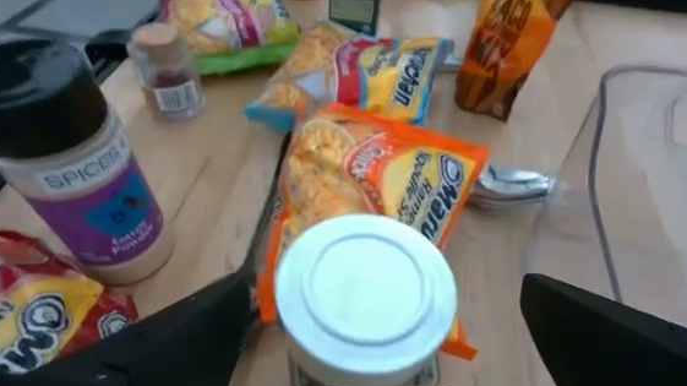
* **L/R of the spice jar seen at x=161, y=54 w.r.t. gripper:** left
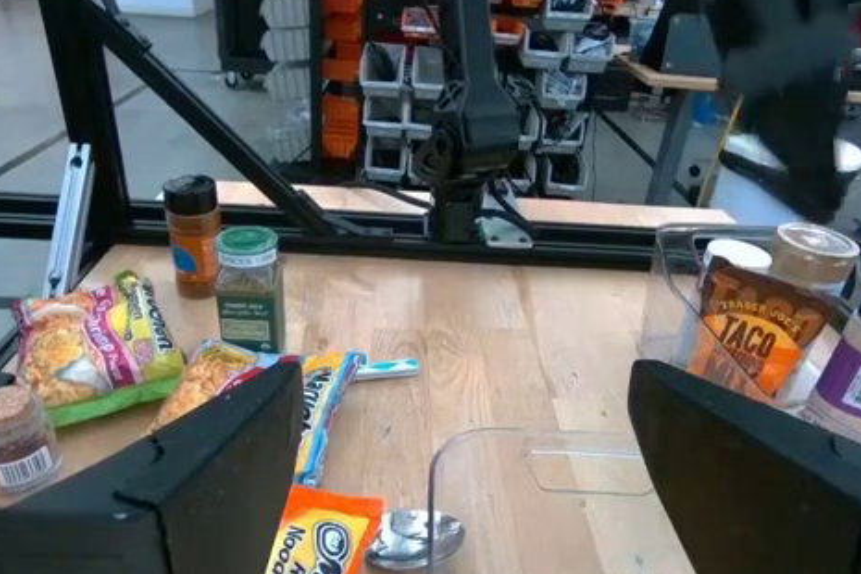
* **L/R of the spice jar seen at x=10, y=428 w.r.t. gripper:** left
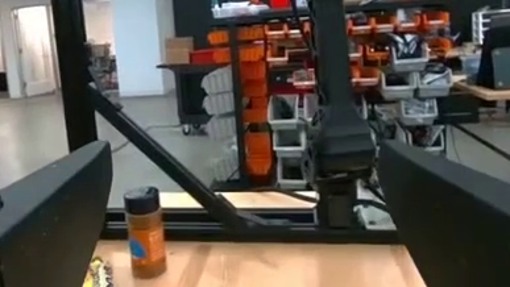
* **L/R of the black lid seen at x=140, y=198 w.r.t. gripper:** left
